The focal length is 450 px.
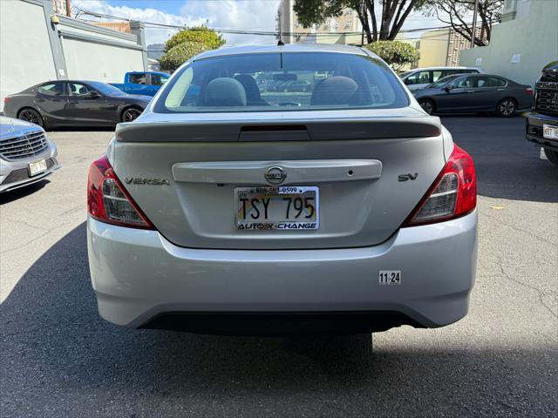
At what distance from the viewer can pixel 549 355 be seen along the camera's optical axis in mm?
2494

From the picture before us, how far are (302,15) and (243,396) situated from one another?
29274 millimetres

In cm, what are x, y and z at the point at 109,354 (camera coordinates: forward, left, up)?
(255, 96, -83)

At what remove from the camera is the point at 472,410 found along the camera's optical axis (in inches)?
83.0

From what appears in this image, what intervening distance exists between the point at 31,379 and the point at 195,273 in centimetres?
121

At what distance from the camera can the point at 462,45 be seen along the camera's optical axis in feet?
171

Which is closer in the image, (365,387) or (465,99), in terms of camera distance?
(365,387)

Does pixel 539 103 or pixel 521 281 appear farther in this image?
pixel 539 103

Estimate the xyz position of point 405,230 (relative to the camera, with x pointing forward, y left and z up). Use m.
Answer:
(1.92, -0.54, -0.09)

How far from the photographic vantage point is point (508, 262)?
3678mm

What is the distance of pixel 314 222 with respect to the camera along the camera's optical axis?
6.33ft

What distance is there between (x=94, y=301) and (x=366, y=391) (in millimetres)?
1929

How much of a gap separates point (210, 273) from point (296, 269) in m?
0.37

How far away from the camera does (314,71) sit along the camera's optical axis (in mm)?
2873

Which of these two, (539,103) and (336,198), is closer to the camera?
(336,198)

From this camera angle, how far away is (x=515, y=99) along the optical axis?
14898mm

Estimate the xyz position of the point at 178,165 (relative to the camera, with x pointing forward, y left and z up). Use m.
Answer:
(1.89, 0.42, 0.18)

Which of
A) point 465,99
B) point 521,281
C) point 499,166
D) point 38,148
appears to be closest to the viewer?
point 521,281

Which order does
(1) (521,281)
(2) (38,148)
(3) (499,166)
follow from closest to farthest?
(1) (521,281), (2) (38,148), (3) (499,166)

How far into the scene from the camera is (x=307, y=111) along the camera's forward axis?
2.19 m

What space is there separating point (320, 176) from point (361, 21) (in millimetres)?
28384

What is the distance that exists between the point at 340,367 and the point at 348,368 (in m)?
0.04

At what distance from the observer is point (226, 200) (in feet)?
6.30
